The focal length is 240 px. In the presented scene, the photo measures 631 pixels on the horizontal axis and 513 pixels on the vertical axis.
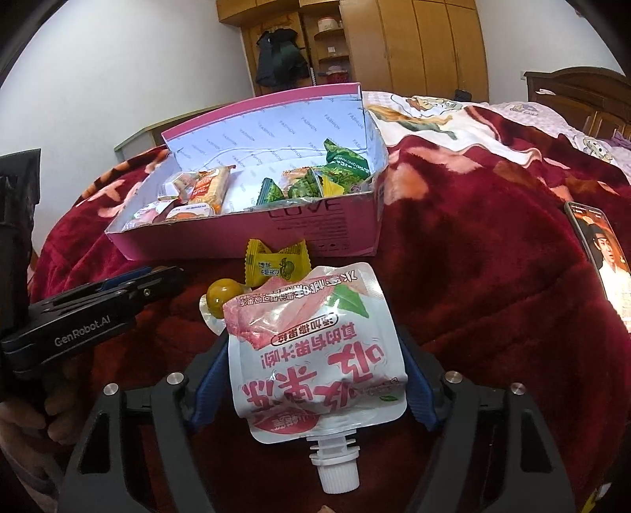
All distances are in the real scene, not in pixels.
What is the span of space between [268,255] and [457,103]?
98.0 cm

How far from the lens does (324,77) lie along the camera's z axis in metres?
2.409

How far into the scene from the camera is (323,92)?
208 mm

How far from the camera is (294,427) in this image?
3.04 inches

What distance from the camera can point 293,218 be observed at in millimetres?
144

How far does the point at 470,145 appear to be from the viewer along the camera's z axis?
315 millimetres

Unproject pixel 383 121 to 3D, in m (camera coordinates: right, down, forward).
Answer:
(0.154, -0.327, 0.469)

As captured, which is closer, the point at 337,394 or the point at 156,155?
the point at 337,394

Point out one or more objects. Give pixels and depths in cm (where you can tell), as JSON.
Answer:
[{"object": "pink-and-white jelly drink pouch", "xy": [316, 355], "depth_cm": 8.3}, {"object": "phone", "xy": [603, 252]}]

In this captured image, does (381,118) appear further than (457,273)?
Yes

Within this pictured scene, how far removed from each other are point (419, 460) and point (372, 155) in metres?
0.252

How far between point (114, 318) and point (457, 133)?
1.924 ft

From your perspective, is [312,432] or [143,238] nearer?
[312,432]

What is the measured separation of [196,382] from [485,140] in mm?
572

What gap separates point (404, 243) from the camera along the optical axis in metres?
0.154

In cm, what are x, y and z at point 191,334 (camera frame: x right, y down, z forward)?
(-7.7, 4.3, 13.2)

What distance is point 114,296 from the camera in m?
0.085

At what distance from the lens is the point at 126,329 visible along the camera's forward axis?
0.090 metres
